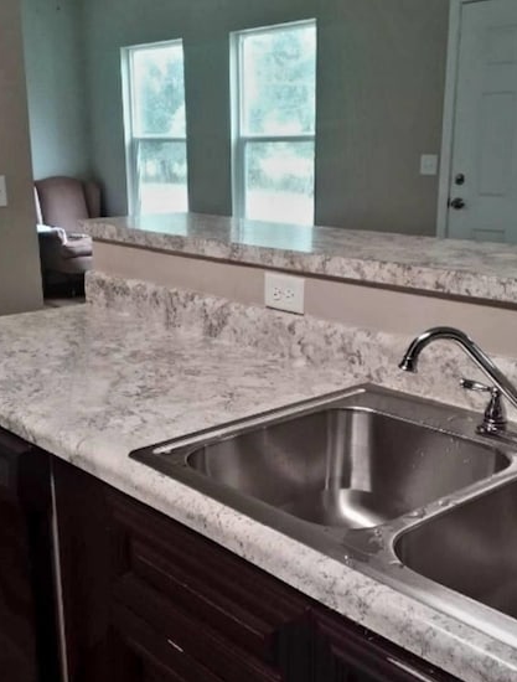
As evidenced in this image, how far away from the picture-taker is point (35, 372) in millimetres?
1550

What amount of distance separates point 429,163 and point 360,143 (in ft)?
1.87

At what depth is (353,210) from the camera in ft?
17.6

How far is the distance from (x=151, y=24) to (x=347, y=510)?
6.01m

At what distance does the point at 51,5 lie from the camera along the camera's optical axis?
23.3 feet

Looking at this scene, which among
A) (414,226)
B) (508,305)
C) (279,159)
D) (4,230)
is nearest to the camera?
(508,305)

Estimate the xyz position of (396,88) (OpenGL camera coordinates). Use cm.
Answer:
(83, 153, -494)

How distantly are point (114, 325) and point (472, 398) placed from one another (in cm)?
95

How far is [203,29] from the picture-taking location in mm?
6125

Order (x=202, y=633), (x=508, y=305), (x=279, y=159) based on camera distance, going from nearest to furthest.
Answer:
(x=202, y=633) → (x=508, y=305) → (x=279, y=159)

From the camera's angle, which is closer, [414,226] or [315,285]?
[315,285]

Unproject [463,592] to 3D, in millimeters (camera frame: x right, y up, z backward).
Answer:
(275, -339, -1082)

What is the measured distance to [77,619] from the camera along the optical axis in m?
1.33

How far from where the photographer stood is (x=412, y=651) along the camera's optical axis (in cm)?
77

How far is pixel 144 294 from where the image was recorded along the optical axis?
200 cm

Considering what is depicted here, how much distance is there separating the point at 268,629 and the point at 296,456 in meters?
0.44

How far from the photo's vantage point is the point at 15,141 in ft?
10.1

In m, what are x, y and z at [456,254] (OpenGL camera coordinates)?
(0.38, 0.16, -1.55)

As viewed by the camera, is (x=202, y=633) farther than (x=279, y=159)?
No

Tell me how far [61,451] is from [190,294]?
2.37 ft

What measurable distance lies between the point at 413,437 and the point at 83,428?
0.54 metres

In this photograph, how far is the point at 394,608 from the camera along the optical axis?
2.54 feet

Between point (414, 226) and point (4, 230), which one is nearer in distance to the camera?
point (4, 230)
